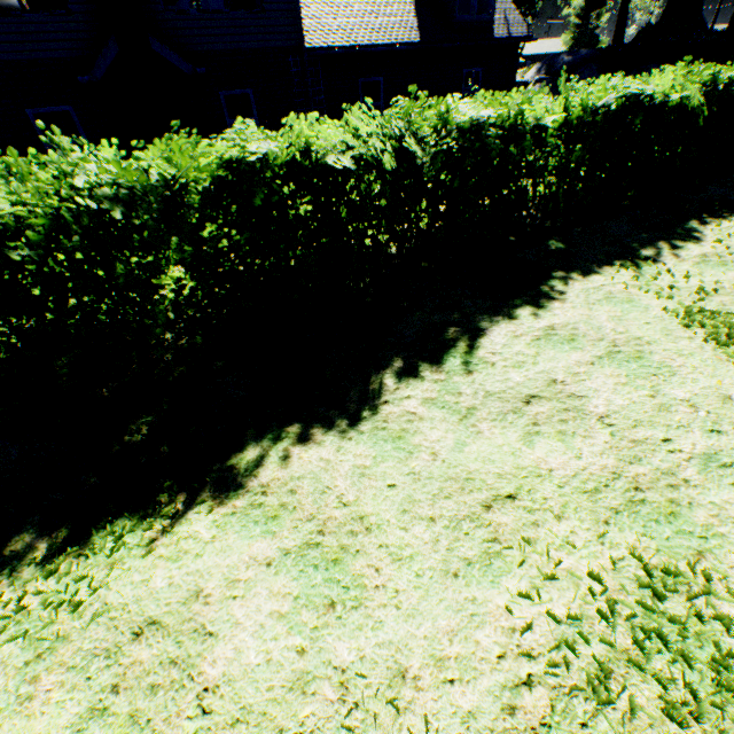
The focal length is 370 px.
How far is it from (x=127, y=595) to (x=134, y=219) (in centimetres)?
335

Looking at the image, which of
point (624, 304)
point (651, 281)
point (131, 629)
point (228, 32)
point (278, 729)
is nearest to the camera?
point (278, 729)

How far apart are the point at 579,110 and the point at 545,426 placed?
600 centimetres

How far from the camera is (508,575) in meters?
2.79

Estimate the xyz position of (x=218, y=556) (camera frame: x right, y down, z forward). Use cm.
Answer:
(-121, 154, 298)

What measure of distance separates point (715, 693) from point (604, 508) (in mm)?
1219

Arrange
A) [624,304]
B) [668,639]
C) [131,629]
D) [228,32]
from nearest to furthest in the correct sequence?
1. [668,639]
2. [131,629]
3. [624,304]
4. [228,32]

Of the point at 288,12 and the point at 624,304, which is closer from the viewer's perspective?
the point at 624,304

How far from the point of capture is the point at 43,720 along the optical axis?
7.60ft

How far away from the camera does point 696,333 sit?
4566 mm

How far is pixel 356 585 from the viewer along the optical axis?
2760 mm

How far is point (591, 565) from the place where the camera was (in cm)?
279

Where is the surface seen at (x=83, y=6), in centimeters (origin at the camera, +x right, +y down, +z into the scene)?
(-707, -898, 914)

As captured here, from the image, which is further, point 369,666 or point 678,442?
point 678,442

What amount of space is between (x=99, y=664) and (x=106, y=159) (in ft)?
14.5

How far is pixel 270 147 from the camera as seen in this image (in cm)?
396

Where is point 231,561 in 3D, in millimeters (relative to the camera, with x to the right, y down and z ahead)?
(-1087, 1555, 2936)

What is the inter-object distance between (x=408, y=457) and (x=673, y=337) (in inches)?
145

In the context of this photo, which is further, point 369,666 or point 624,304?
point 624,304

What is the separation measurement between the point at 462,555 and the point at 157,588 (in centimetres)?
239

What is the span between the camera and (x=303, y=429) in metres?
4.02

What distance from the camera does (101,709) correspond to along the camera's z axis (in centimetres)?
232

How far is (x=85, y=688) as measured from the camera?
7.96 feet
